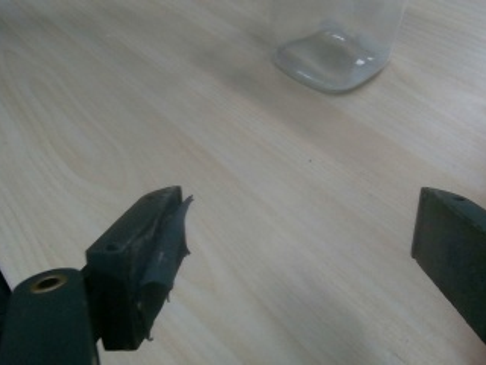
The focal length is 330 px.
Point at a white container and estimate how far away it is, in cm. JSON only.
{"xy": [334, 34], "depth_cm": 25.9}
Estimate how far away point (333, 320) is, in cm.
13.6
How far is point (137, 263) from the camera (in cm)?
6.8
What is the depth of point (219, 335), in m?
0.134
